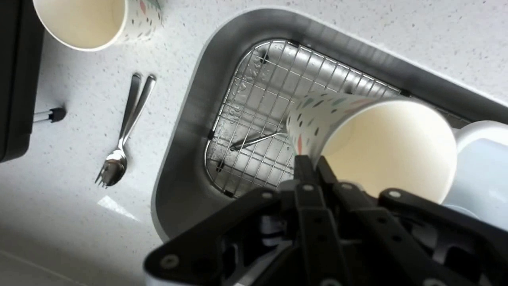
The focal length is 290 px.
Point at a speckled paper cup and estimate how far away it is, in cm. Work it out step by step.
Position in the image: (90, 24)
Endpoints: (44, 25), (161, 25)
Span in the image = 161 - 44 = 117 px
True span ~ 12.5 cm
Distance = focal length * true span / span in the image = 290 * 12.5 / 117 = 31.0 cm
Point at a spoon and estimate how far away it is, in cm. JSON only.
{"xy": [113, 169], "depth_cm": 40.6}
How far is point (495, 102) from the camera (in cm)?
36.2
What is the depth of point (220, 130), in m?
0.633
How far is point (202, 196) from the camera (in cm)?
63.4
